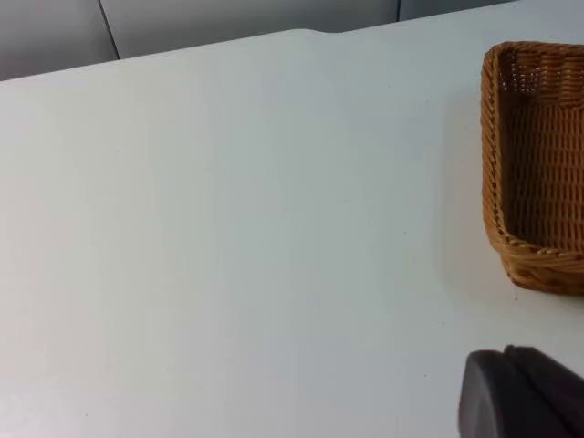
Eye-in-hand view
Q1. How far into the scene is the basket at 493,147, counting from the camera in inches? Number only.
A1. 19.4

Q2. Give the 3D distance separating the basket at 493,147 and the surface at 82,351. I need it in inches. Number only.
A2. 15.2

Q3. I'm checking: the surface at 118,304 further than 30in from the camera?
A3. no

Q4. The surface at 317,158 is how far from the camera in inches? Number only.
A4. 22.9

Q5. Does the surface at 548,160 or the surface at 193,416 sit farther from the camera?
A5. surface at 548,160

